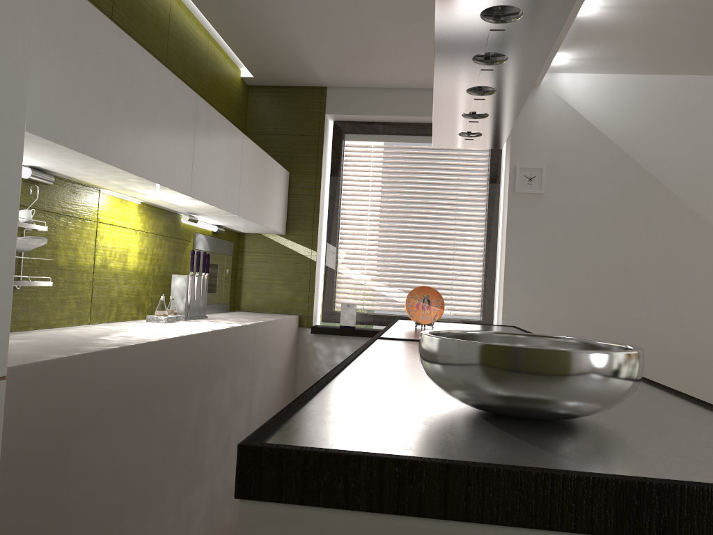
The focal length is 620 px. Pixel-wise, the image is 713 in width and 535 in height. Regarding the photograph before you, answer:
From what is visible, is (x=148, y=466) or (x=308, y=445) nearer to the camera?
(x=308, y=445)

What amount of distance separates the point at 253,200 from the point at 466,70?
1.81 m

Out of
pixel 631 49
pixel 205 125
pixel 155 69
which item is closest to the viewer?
pixel 155 69

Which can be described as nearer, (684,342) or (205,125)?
(205,125)

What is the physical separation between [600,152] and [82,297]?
124 inches

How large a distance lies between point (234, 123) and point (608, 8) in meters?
2.32

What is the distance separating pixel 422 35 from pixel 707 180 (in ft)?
6.68

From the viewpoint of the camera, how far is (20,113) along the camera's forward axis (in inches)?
51.0

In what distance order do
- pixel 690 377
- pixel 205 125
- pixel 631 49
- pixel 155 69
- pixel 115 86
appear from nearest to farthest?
1. pixel 115 86
2. pixel 155 69
3. pixel 205 125
4. pixel 631 49
5. pixel 690 377

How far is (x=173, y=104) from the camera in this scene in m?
2.34

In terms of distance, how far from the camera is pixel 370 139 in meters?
4.40

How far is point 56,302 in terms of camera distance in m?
2.23

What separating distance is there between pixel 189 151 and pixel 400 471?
7.11 feet

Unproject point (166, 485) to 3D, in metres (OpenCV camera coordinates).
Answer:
(-0.66, 0.76, 2.16)

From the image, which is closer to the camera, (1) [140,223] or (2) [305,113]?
(1) [140,223]

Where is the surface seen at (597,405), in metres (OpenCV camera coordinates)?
(0.30, 0.17, 0.78)

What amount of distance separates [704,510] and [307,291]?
3.73 m

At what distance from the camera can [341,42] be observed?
348cm

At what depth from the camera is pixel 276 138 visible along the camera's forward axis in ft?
14.1

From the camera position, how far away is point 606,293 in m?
3.90

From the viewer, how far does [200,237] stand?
3.55 m

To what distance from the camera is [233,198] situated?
3.11 meters

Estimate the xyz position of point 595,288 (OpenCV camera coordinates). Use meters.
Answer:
(1.51, 0.13, 3.90)
